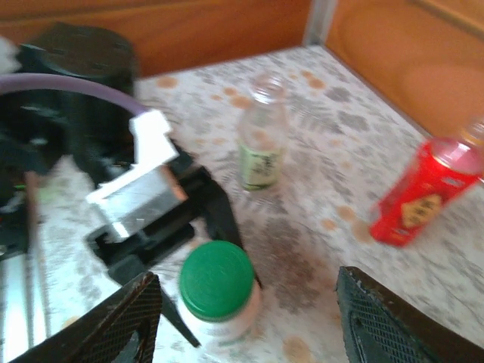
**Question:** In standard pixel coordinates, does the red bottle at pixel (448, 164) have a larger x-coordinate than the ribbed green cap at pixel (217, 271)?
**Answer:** yes

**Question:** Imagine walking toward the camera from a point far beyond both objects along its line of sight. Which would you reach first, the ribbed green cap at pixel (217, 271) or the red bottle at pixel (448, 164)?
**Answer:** the red bottle

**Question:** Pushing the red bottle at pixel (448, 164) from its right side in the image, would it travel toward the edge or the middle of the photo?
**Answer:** the middle

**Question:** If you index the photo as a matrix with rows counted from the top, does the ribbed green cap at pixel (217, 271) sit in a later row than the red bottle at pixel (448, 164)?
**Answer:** yes

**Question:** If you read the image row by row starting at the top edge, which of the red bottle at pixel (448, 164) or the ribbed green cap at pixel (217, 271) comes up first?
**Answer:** the red bottle

